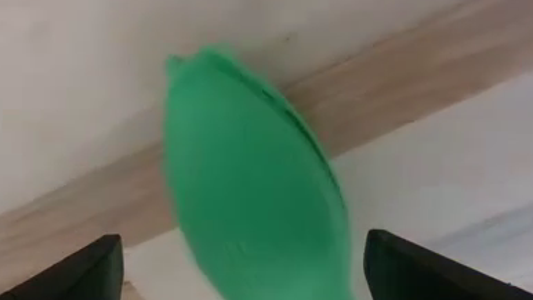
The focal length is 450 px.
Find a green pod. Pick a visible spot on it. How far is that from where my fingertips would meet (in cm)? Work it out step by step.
Where the fingertips would meet: pixel (242, 253), depth ≈ 11.0 cm
Green pod: pixel (254, 242), depth ≈ 11.7 cm
Forward = object depth - fingertip depth = 11.7 - 11.0 = 0.7 cm
Right of the fingertips ≈ 0.4 cm
Down from the fingertips ≈ -0.1 cm
Straight-line distance = √(forward² + right² + down²) = √(0.7² + 0.4² + (-0.1)²) = 0.8 cm
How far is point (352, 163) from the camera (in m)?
0.147
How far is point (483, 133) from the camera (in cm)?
13.8
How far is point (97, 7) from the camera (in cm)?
13.4
